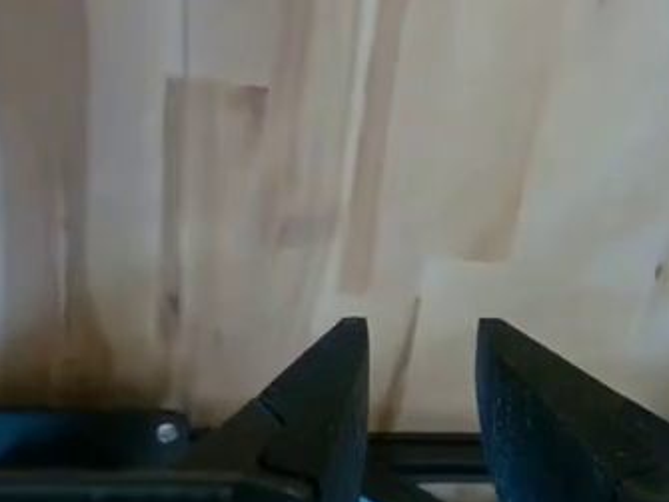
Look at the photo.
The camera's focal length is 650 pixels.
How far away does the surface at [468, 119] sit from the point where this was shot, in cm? 30.6cm
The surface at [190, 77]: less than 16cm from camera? no
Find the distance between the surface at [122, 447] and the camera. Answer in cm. 31.8cm
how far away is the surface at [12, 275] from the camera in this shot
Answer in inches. 12.1in
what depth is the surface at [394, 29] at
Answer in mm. 287mm
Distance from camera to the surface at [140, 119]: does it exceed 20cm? yes
